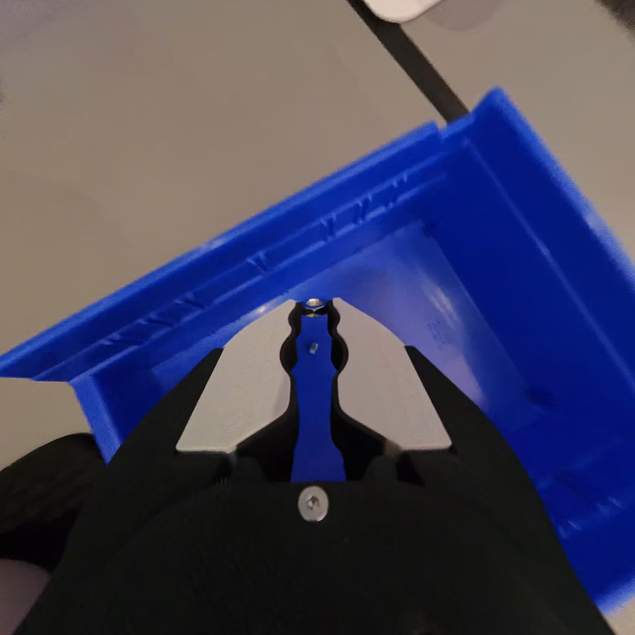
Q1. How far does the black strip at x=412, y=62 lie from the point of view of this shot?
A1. Maybe 24.2 centimetres.

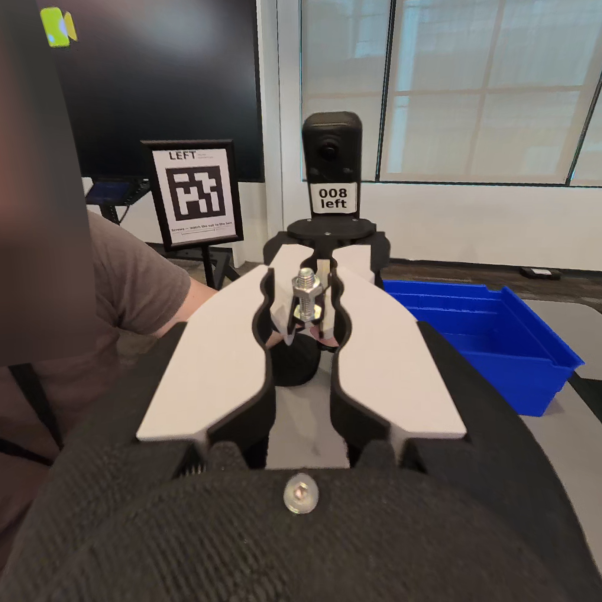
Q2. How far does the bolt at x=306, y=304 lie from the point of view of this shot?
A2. Maybe 14.6 centimetres.

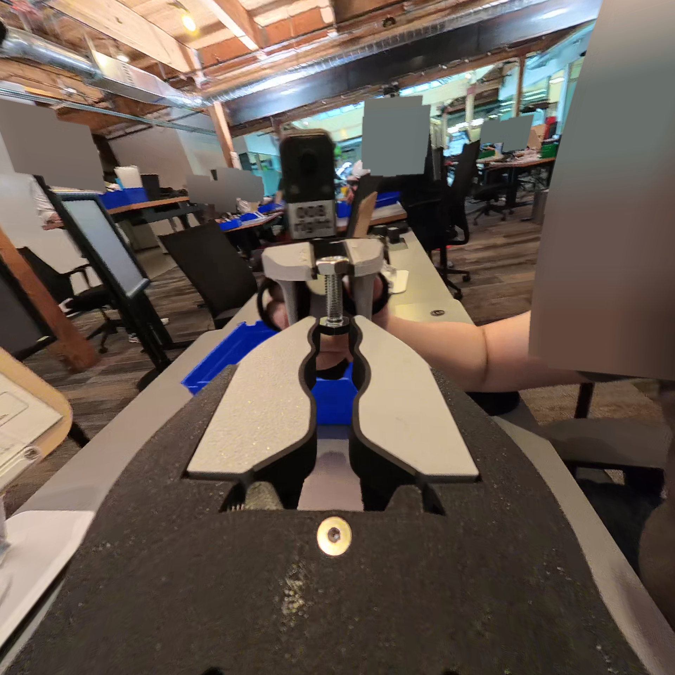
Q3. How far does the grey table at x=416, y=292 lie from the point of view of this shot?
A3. Maybe 92.0 centimetres.

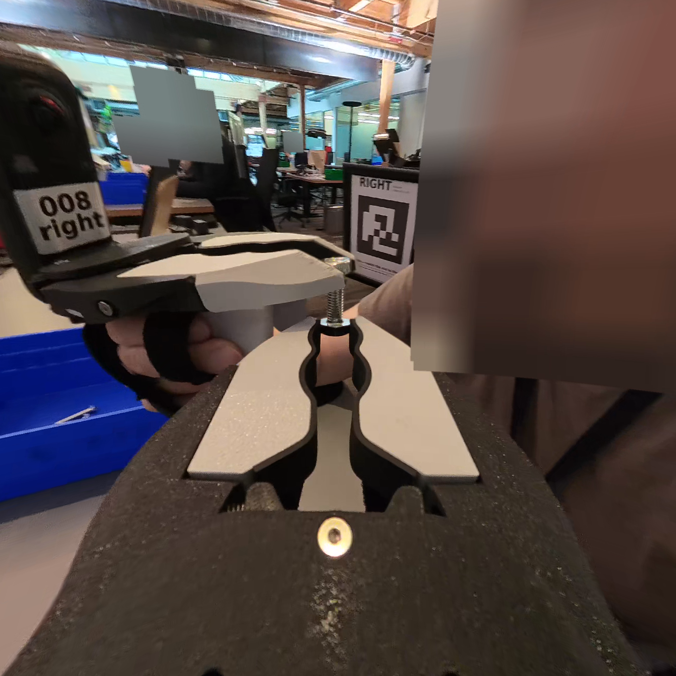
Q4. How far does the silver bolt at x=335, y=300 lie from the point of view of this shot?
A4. Maybe 12.6 centimetres.

